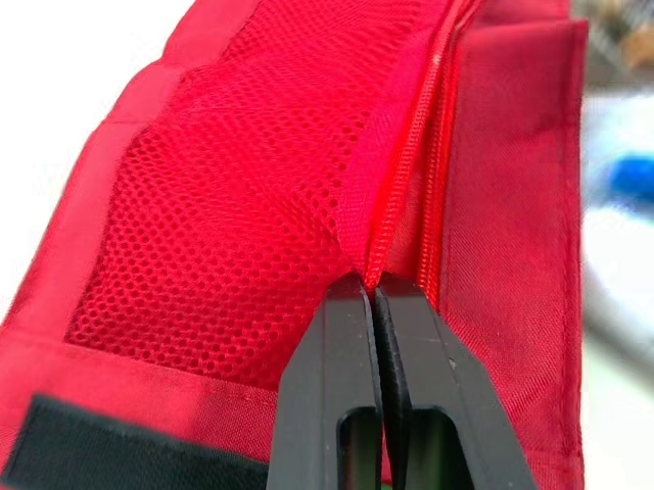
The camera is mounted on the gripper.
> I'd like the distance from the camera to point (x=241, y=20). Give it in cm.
17.5
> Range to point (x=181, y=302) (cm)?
11.8
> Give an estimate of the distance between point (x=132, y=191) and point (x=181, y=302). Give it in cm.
5.0
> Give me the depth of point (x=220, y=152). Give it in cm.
13.6
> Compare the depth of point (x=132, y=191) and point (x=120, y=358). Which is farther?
point (x=132, y=191)
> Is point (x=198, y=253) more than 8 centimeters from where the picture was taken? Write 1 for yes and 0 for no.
1
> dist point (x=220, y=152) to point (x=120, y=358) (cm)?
7.1
